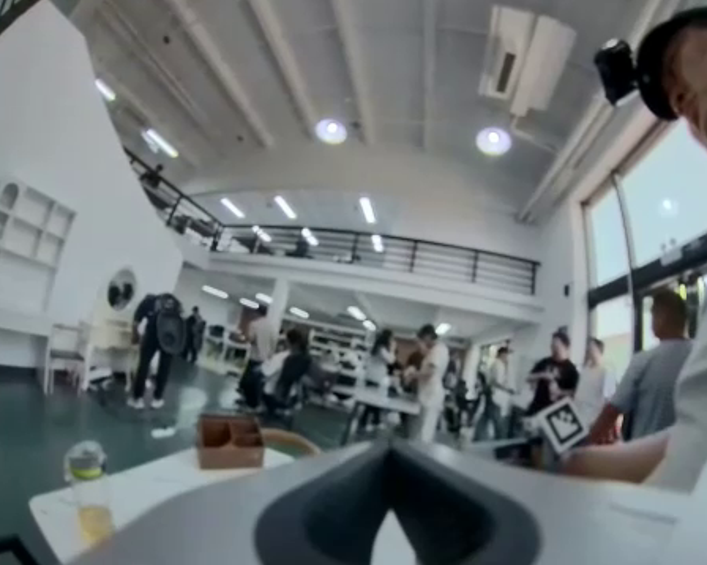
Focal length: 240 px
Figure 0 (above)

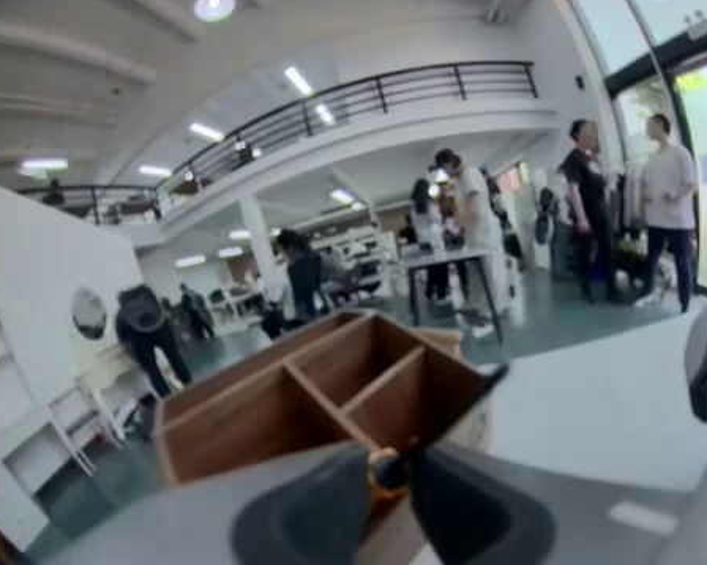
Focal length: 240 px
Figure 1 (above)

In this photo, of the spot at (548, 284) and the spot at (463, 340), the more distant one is the spot at (548, 284).
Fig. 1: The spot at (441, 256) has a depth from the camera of one hundred sixty centimetres.
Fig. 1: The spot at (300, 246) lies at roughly two hundred twenty centimetres from the camera.
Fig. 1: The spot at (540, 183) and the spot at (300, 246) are three hundred eighty-two centimetres apart.
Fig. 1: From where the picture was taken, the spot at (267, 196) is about four hundred seventy-nine centimetres away.
